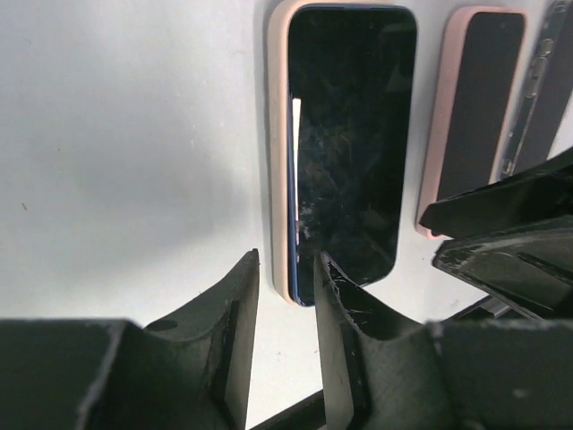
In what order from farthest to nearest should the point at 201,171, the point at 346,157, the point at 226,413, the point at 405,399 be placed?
the point at 346,157 > the point at 201,171 > the point at 226,413 > the point at 405,399

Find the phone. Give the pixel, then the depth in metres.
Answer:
[349, 134], 0.173 metres

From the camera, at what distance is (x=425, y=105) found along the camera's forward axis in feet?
0.708

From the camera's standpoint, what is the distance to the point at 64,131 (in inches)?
4.51

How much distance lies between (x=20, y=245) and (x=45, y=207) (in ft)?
0.051

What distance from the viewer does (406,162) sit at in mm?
205

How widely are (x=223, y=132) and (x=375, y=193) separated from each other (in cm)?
9.5

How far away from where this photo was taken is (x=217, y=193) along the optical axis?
156 mm

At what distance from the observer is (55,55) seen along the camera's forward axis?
0.350ft

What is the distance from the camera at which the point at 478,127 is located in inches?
9.39

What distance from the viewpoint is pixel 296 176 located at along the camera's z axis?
0.165 m

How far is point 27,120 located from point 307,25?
0.106 meters

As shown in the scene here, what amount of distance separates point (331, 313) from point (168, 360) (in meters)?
0.047

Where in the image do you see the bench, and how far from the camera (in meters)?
(116,134), 0.124 meters

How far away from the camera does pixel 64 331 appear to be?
34mm

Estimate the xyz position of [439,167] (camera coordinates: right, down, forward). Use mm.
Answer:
(99, -33, 230)

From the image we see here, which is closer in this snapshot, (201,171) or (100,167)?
(100,167)

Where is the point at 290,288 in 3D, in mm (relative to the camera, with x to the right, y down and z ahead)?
(0, 38, 191)

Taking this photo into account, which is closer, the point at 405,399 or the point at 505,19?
the point at 405,399
